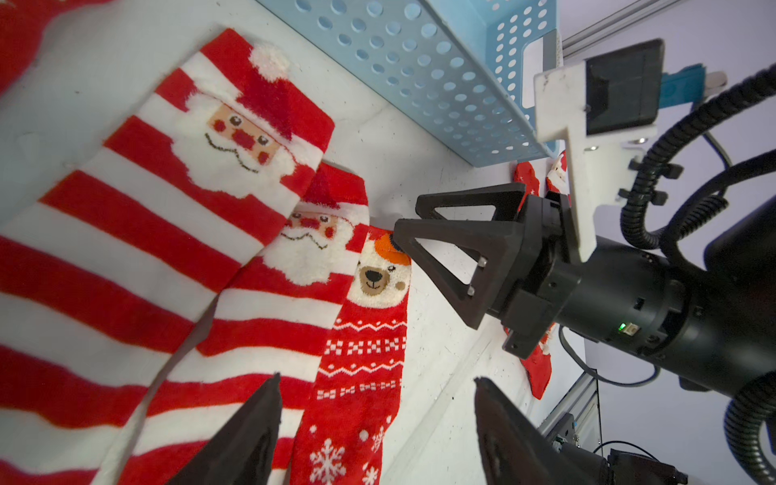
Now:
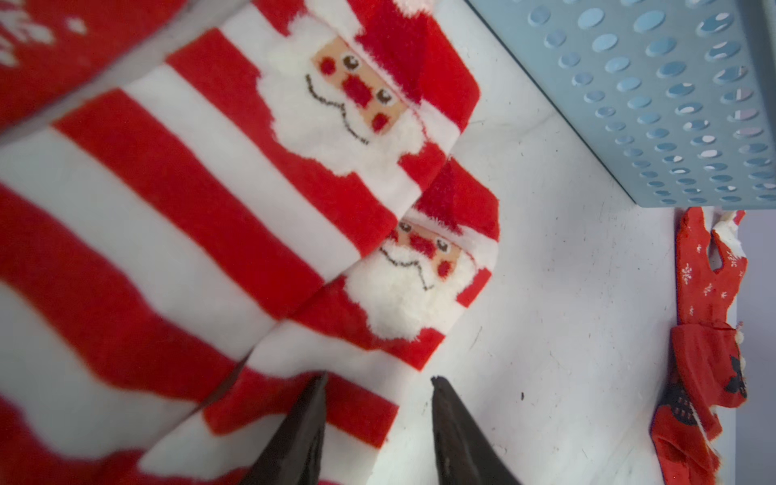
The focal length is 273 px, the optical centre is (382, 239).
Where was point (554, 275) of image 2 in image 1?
hidden
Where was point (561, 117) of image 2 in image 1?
[394, 107]
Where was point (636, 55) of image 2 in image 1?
[413, 66]
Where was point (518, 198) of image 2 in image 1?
[364, 173]
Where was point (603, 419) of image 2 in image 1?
[462, 323]
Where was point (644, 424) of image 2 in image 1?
[498, 323]
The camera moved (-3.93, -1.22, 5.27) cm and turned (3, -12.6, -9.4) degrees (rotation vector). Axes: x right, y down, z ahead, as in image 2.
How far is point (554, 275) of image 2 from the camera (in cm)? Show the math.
Same point in image 1: hidden, so can't triangulate
Depth ≈ 17.5 cm
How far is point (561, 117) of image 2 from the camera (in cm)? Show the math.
Same point in image 1: (394, 107)
Lens distortion: small, but non-square pixels can throw off triangulation
Depth ≈ 18.0 cm
